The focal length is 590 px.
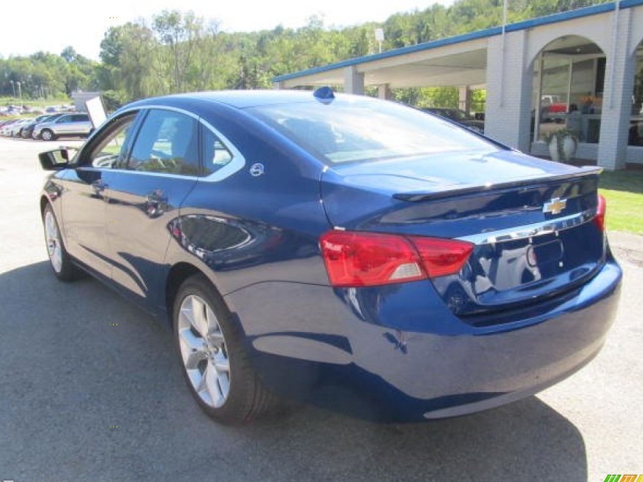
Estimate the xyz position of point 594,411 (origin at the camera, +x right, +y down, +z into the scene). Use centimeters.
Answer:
(142, 88, 305)

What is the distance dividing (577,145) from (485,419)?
1393 centimetres

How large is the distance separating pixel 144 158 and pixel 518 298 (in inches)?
97.2

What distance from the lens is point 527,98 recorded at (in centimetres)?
1521

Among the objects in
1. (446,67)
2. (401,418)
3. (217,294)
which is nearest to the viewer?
(401,418)

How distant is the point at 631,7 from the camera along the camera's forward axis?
12.2 m

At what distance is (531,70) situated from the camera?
49.5ft

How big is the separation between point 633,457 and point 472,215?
142 cm

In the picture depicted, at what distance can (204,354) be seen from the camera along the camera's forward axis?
9.97 ft

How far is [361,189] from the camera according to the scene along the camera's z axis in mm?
2317

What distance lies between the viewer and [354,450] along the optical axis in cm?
276

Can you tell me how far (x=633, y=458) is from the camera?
2.65 meters

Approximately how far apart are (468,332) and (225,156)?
1.51 meters

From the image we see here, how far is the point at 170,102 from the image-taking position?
362cm

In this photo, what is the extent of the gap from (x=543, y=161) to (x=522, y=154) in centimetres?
29

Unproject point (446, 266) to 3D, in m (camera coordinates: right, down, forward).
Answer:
(0.46, 0.10, 2.18)

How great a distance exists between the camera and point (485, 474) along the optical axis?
8.39 feet

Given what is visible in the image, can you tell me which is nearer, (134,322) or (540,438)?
(540,438)

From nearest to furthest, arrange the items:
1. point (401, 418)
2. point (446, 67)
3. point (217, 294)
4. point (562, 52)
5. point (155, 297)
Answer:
point (401, 418) < point (217, 294) < point (155, 297) < point (562, 52) < point (446, 67)

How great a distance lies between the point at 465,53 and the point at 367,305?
17.5 metres

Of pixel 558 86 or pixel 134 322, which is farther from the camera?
pixel 558 86

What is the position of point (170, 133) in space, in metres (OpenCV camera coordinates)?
(-0.91, -0.64, 3.53)
